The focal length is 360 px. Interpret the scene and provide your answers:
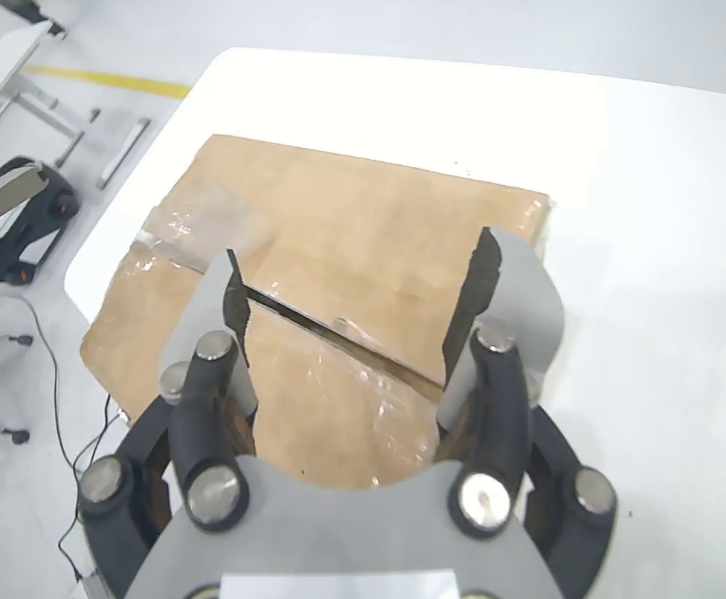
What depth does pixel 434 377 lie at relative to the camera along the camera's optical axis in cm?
18.3

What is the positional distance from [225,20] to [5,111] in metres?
2.690

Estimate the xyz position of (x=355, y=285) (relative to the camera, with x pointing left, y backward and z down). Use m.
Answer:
(0.007, -0.218, -0.009)

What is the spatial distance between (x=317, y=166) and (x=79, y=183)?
2.462m

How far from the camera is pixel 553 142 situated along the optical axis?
1.182ft

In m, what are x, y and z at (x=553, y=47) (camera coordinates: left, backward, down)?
(-0.627, -1.055, -0.823)

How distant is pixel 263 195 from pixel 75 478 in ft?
5.283

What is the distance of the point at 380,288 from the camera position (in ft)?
0.691

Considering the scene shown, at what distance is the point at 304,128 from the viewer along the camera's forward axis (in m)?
0.519

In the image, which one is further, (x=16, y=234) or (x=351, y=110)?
(x=16, y=234)

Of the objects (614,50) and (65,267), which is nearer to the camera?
(614,50)

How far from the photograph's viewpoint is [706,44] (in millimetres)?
870

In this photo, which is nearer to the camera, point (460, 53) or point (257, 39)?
point (460, 53)

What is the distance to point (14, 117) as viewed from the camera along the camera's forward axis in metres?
2.743

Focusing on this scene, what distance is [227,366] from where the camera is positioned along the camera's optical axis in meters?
0.085

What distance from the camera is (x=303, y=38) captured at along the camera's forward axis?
5.142 ft

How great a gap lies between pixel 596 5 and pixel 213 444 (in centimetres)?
160.9

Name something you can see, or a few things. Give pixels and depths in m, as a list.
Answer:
- box (311, 202): 0.253 m
